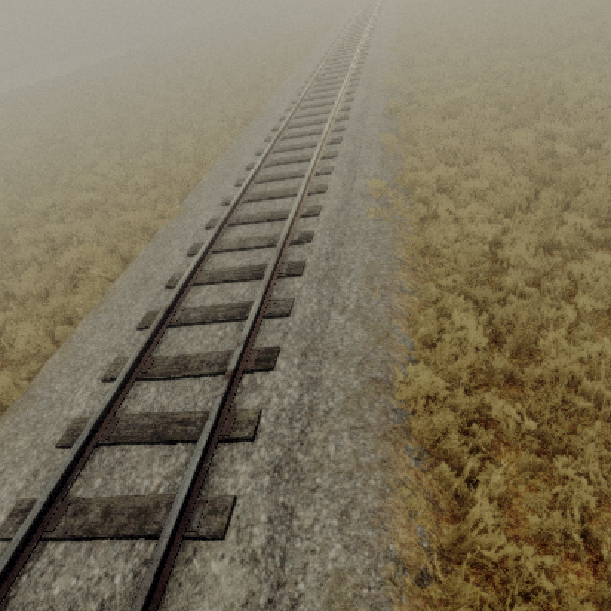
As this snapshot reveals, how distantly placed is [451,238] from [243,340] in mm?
4492

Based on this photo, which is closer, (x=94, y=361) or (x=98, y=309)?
(x=94, y=361)

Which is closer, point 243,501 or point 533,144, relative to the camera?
point 243,501

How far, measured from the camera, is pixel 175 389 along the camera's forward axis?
647 centimetres

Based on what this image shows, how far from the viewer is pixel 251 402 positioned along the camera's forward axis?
5.95 m

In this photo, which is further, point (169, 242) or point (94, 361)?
point (169, 242)

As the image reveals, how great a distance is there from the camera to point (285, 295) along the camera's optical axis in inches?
299

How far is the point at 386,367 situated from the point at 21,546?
422 cm

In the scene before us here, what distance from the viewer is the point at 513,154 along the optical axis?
10426 mm

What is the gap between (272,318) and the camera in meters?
7.19

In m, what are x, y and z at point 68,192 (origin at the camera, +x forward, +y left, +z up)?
(15.68, 7.47, 3.67)

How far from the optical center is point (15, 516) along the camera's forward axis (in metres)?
5.40

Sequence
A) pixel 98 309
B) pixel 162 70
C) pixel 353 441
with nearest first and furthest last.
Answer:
pixel 353 441
pixel 98 309
pixel 162 70

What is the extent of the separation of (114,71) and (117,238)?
33.5 m

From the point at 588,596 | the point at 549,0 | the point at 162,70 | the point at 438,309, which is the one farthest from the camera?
the point at 162,70

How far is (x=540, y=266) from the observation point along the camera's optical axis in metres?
7.36

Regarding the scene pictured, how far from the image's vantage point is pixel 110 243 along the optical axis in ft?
38.4

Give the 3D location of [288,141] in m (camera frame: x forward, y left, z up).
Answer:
(14.02, 0.47, 4.93)

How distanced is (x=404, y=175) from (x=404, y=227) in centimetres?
201

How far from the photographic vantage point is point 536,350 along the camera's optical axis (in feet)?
19.5

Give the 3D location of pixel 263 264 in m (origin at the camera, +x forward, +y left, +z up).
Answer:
(8.43, 0.72, 0.74)

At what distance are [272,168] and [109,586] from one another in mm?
10027

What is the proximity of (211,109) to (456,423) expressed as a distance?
2039 cm
